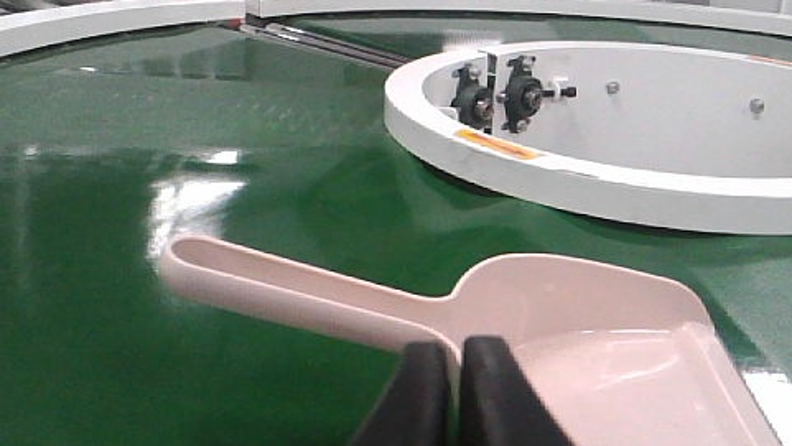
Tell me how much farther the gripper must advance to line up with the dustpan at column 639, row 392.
249 millimetres
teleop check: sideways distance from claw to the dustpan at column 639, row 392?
Right by 101 millimetres
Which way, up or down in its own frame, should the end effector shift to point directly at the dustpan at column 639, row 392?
Down
